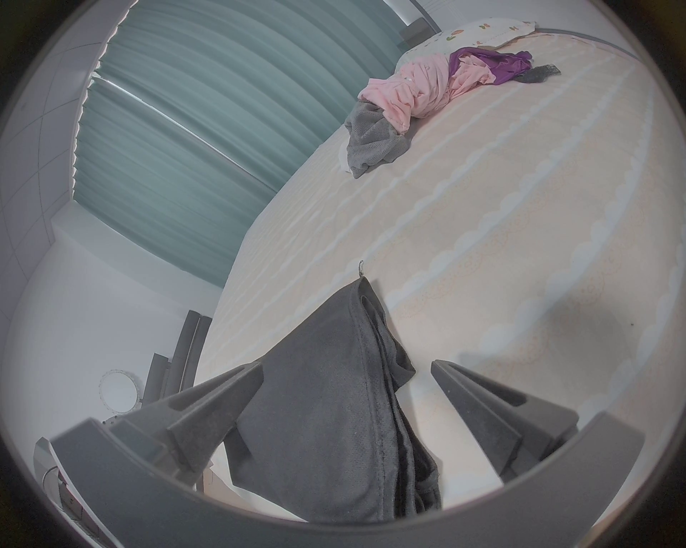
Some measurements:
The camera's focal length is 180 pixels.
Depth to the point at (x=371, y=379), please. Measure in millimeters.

128 mm.

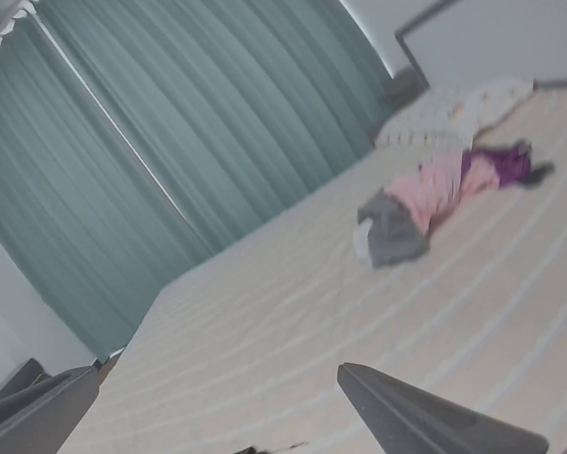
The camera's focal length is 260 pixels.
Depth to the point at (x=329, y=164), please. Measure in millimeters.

1759 mm.

